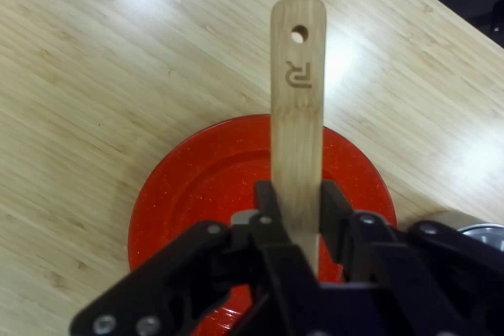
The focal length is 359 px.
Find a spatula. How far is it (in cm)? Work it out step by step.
Pixel: (296, 145)
Opposite edges: (270, 136), (323, 136)
Size in the image = 323 − 270 = 53 px
Actual size ≈ 2.3 cm
Distance = focal length × actual size / size in the image = 359 × 2.3 / 53 = 15.6 cm
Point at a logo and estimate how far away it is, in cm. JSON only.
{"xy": [298, 75], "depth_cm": 15.2}
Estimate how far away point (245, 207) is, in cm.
35.6
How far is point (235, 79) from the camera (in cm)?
34.0
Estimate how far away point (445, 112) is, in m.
0.35
